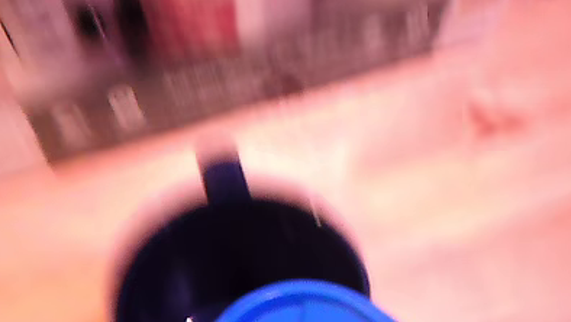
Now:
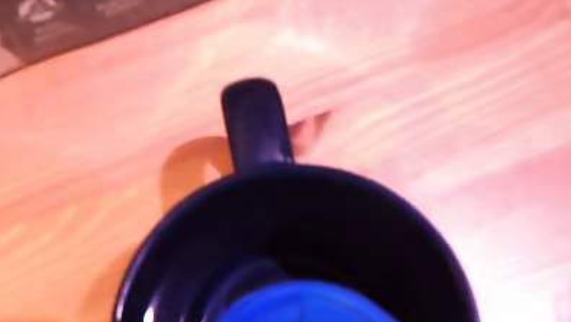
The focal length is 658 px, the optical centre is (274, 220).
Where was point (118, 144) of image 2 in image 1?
[113, 221]
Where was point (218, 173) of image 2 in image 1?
hidden
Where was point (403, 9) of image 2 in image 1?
[340, 137]
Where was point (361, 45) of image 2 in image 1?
[308, 159]
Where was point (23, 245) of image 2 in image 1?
[26, 294]
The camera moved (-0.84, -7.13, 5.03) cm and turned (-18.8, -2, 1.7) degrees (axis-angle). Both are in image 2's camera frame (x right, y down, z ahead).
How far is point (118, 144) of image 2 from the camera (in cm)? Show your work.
In image 1: (113, 221)
Lens distortion: small
Corrected for the turn = (113, 221) rotated by (18.8, 2, -1.7) degrees = (126, 3)
Disparity in y = 3 - 144 = -141 px
Pixels from centre = 3 - 220 = -217 px
Depth = (focal length × move down - pixels from centre × move ahead) / disparity = (658 × (-7.13) - (-217) × 5.03) / (-141) = (-4691.54 - (-1091.51)) / (-141) = -3600.03 / (-141) = 25.5 cm
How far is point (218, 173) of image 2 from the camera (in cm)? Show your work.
In image 1: hidden, so can't triangulate
Depth by eye ≈ 25.2 cm
